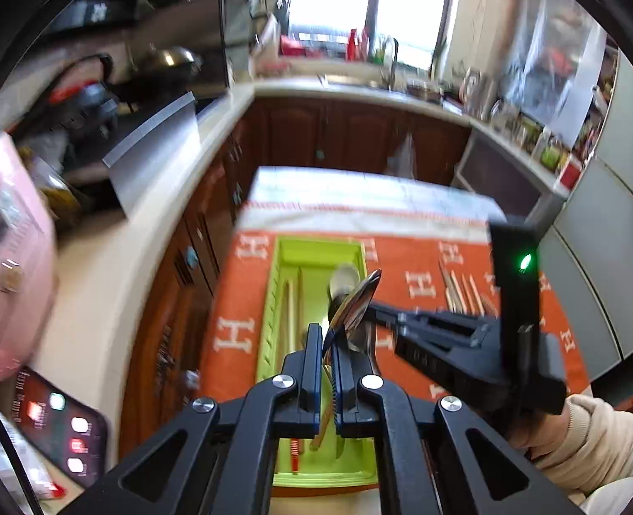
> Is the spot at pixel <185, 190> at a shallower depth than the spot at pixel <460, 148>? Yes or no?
yes
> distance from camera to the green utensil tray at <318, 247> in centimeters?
The depth is 34.1 cm.
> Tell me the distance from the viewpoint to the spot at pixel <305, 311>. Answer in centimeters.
The camera is 30.6 cm from the spot at pixel <305, 311>.
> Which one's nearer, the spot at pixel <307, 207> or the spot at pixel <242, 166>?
The spot at pixel <307, 207>, I think.
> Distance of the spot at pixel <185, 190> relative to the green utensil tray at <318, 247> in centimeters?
Close to 22.4 cm.
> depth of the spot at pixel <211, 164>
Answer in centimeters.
Estimated at 53.2 cm.
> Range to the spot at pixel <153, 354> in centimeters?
Depth: 27.3 cm.
